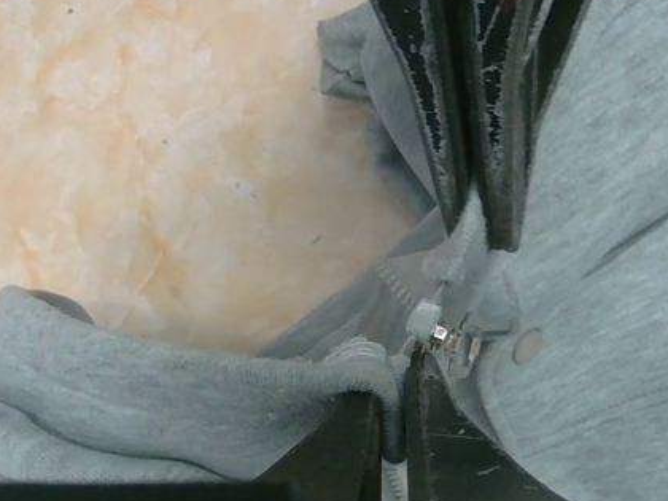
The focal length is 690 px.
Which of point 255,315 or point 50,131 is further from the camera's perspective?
point 50,131

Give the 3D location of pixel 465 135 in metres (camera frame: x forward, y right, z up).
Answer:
(0.133, 0.026, 0.022)

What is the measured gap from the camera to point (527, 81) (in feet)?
0.473

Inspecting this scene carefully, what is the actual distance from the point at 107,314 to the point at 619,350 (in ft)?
0.874

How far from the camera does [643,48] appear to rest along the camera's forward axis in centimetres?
22.7

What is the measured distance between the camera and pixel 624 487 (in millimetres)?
268

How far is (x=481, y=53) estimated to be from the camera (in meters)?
0.121

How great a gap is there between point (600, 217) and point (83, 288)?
0.281m

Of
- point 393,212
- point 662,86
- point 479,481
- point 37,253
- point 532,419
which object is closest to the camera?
point 479,481

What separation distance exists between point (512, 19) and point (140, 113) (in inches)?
12.98

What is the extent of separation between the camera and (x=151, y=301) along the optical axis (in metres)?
0.378

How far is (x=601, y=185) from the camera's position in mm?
239

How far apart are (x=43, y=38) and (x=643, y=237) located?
0.375 m

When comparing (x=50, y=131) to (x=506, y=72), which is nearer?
(x=506, y=72)

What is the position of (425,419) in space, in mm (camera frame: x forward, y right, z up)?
(102, 14, -26)

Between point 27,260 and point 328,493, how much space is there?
37.8cm

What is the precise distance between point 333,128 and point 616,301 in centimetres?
17.3

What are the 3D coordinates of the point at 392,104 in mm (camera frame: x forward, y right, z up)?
(320, 28, 67)

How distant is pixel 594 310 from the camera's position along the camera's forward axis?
27.8 centimetres

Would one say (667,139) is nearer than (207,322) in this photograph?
Yes

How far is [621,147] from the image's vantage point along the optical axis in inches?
9.22

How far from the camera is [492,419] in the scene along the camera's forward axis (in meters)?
0.289

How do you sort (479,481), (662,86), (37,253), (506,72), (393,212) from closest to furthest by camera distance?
(479,481), (506,72), (662,86), (393,212), (37,253)
